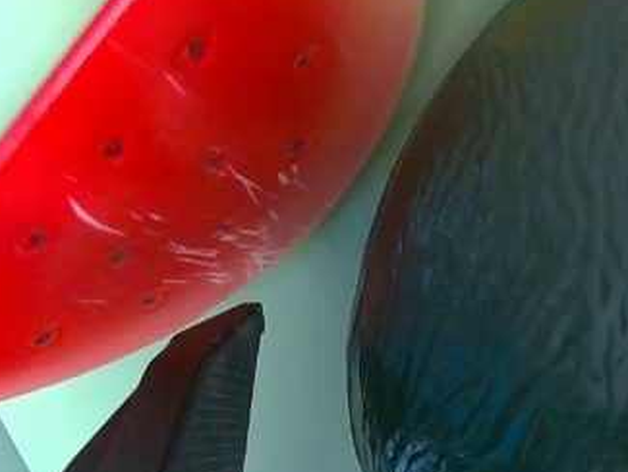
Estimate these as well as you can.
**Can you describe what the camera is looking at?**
A shiny red object with small dark dimples, possibly a toy strawberry or watermelon slice, is at the upper left, and a large, glossy dark green object like an avocado or eggplant fills the right side. Both are on a pale greenish surface. A dark, pointed finger that looks like part of the gripper reaches in from the bottom left.

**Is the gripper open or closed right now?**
It's hard to tell, because only one dark finger is clearly visible.

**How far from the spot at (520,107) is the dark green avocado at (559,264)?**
roughly 2.0 centimeters

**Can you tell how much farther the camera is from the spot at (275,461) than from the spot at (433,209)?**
roughly 7.1 centimeters

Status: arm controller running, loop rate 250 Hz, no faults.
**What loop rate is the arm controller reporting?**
250 Hz

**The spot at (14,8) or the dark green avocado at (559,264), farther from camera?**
the spot at (14,8)

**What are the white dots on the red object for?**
The dots are dark, not white.

